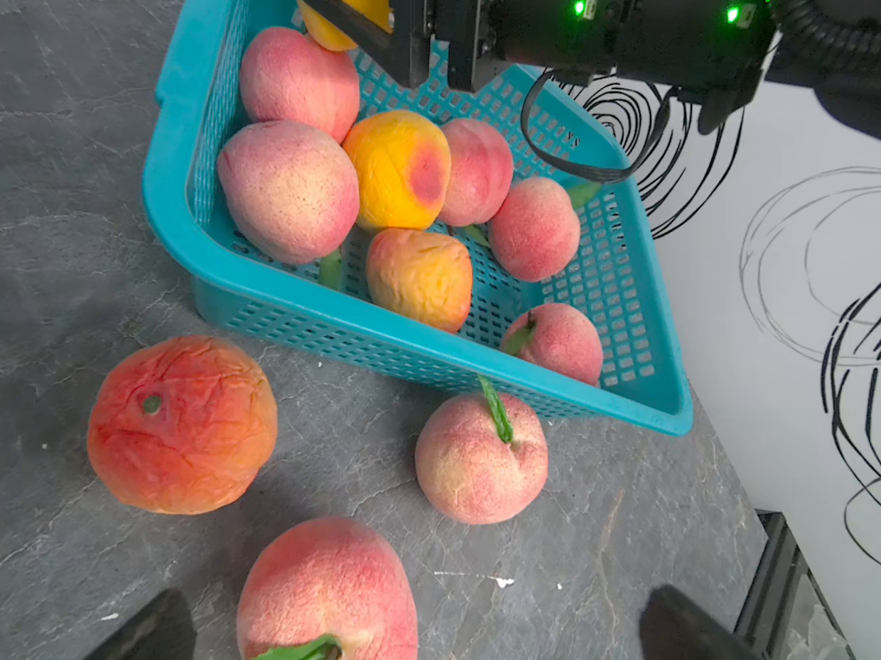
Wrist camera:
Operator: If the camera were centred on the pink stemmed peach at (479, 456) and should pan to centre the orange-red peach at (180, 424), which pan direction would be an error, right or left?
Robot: right
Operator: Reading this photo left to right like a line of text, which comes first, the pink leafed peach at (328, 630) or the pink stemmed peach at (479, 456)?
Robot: the pink leafed peach
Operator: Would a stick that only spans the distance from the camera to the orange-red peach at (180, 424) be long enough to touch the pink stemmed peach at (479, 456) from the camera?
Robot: no
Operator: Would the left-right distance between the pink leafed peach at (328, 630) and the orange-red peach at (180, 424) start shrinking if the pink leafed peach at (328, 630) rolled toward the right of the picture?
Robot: no
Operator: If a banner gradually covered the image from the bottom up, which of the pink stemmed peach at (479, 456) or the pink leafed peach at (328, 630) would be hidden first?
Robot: the pink leafed peach
